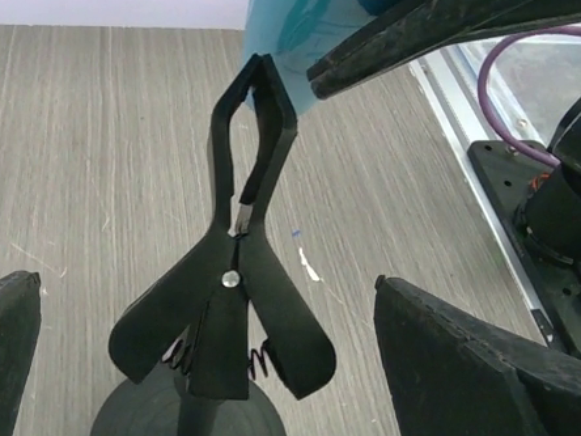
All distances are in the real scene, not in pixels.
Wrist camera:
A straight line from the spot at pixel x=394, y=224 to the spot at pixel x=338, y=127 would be 10.7 cm long.
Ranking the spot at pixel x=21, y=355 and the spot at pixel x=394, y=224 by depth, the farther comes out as the spot at pixel x=394, y=224.
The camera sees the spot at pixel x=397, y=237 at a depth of 43.3 cm.
